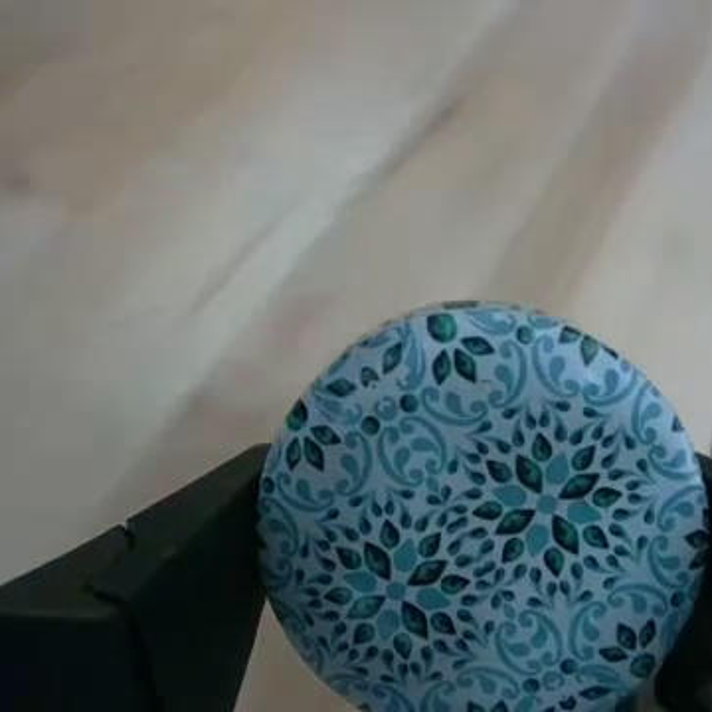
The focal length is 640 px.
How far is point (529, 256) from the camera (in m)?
0.203
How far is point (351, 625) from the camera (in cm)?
8.8
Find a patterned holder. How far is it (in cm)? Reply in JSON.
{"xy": [485, 531], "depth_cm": 8.5}
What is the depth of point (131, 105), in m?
0.159
